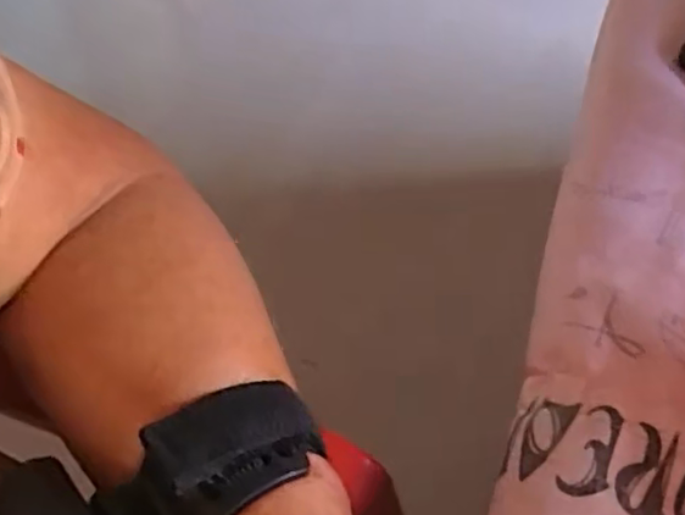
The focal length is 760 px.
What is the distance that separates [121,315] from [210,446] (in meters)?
0.061

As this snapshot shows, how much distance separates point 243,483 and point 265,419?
0.063 ft

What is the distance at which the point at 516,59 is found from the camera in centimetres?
133.8

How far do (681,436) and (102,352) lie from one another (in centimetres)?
19.7

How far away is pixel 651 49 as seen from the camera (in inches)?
13.93

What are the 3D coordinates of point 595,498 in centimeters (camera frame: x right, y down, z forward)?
(8.6, 8.1, 25.1)

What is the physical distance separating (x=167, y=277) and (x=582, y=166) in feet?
0.605

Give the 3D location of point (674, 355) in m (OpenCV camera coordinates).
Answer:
(0.126, 0.037, 0.278)

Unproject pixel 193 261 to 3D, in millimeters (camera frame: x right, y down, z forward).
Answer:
(-49, 1, 261)

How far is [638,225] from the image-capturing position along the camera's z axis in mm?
309

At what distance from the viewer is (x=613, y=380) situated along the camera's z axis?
0.898 ft

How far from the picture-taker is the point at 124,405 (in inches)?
9.29

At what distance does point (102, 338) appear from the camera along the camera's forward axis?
247 millimetres

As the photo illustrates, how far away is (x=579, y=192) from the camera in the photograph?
0.326 m

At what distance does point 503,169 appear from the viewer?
85.1 centimetres

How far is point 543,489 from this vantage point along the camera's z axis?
25.6cm
